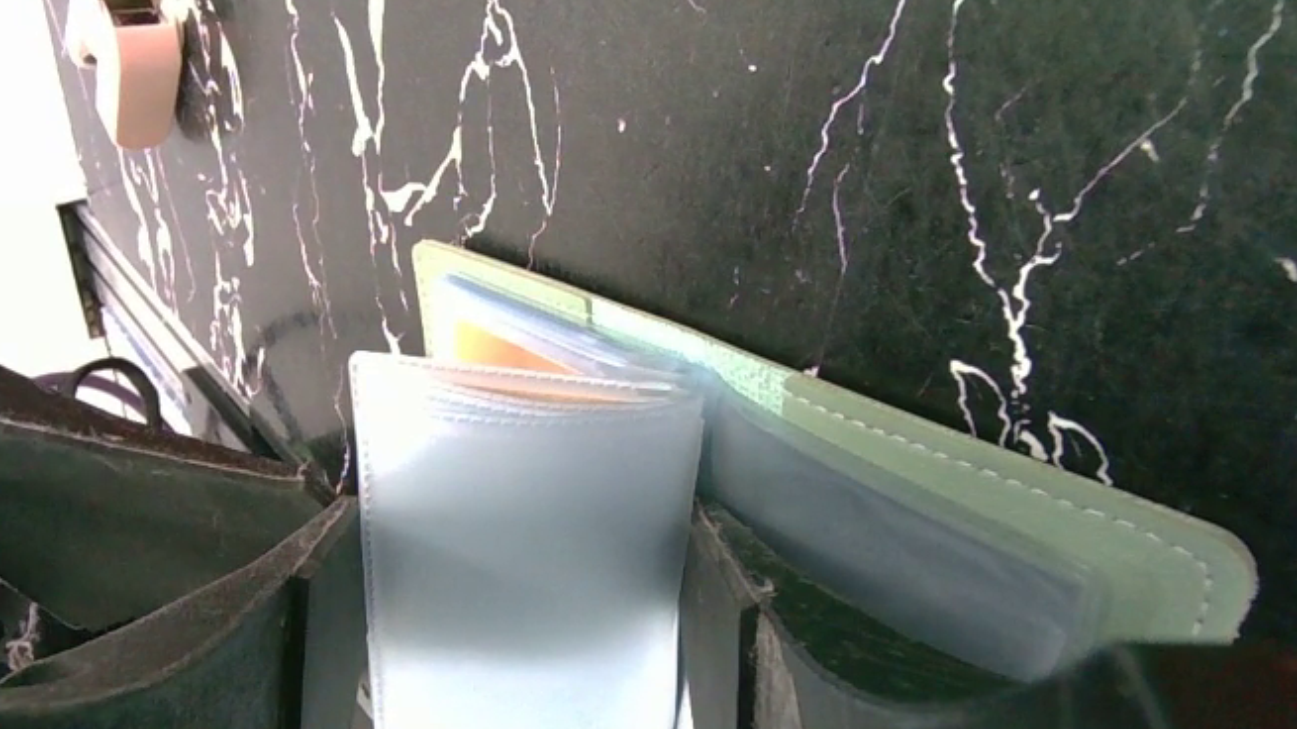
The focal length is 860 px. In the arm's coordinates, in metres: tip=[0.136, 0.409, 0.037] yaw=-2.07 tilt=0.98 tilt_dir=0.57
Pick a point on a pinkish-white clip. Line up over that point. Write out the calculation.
Pinkish-white clip: pixel (141, 58)
Spot straight below the gripper: (528, 516)
Error right in the picture ≈ -0.230 m
Error up in the picture ≈ 0.063 m
Picture right, in the arm's axes = (cos(yaw), sin(yaw)) = (cos(-2.07), sin(-2.07)) = (-0.479, -0.878)
Picture up, in the arm's axes = (-sin(yaw), cos(yaw)) = (0.878, -0.479)
Move = error right · picture right + error up · picture up = -0.230 · (-0.479, -0.878) + 0.063 · (0.878, -0.479) = (0.165, 0.172) m
New position = tip + move = (0.136, 0.409) + (0.165, 0.172) = (0.301, 0.581) m
Distance to move = √(0.165² + 0.172²) = 0.238 m
Lined up before moving (within 0.02 m)? 0.238 ≥ 0.02, so no
